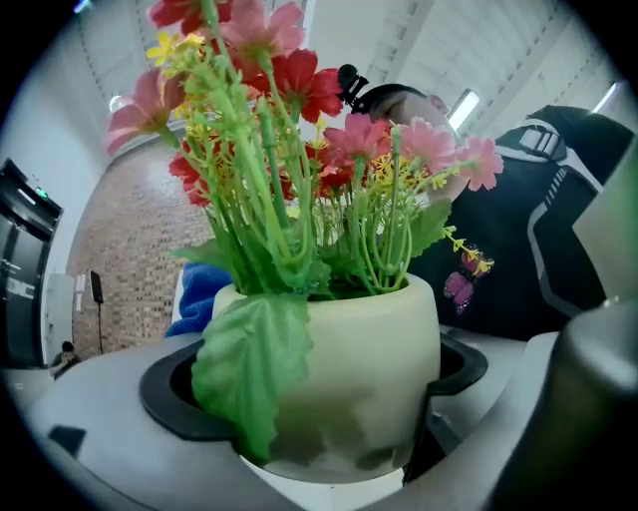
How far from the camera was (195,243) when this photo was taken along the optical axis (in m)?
1.505

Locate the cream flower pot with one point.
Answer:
(343, 369)

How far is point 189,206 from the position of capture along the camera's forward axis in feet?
5.418

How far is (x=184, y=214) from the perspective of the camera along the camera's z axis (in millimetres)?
1597

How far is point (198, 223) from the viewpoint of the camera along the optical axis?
1.598 metres
